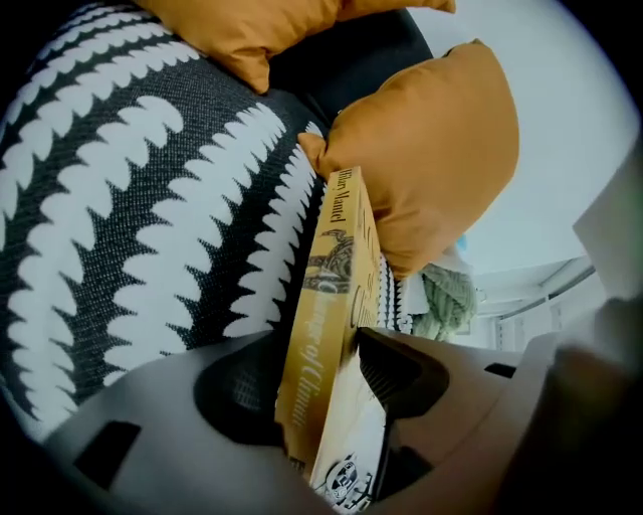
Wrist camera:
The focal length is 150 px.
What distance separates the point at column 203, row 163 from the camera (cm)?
7.4 centimeters
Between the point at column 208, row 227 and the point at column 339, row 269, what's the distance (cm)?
8.3 centimeters
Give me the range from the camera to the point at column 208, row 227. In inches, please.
3.1 inches
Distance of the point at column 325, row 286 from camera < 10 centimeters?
Yes
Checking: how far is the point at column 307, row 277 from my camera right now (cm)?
8.9 centimeters
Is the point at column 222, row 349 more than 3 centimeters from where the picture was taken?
Yes
